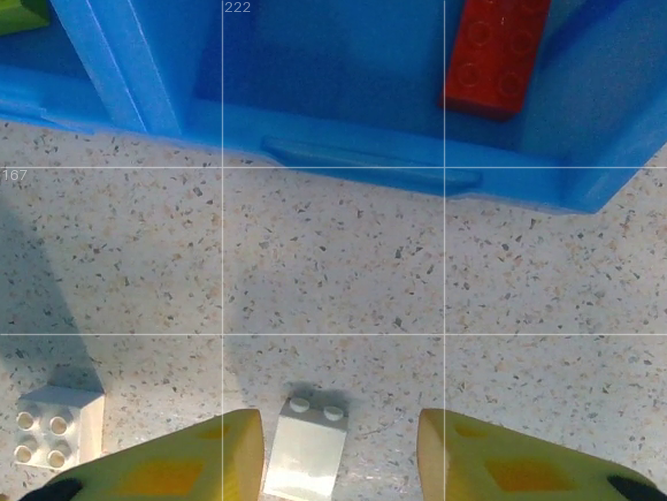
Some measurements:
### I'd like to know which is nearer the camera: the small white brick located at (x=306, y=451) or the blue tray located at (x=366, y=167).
Looking at the small white brick located at (x=306, y=451) and the blue tray located at (x=366, y=167), what sits nearer the lens is the blue tray.

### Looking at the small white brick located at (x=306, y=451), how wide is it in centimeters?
Measured across, the small white brick located at (x=306, y=451) comes to 3.1 cm.

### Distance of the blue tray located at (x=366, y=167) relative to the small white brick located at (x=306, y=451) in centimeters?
The Euclidean distance from the small white brick located at (x=306, y=451) to the blue tray located at (x=366, y=167) measures 12.6 cm.

